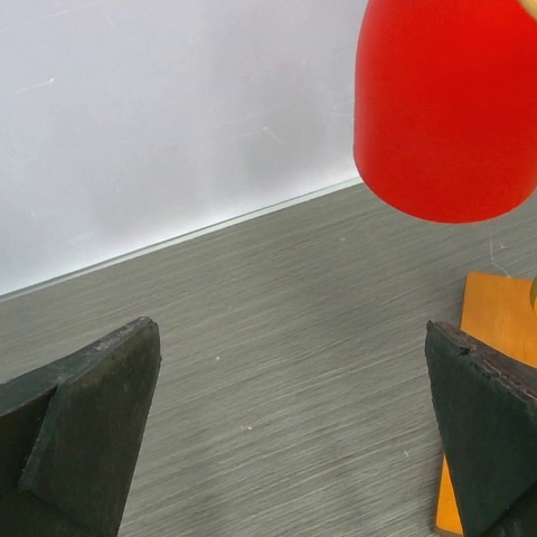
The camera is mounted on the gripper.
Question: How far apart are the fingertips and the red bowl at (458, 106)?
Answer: 9.1 centimeters

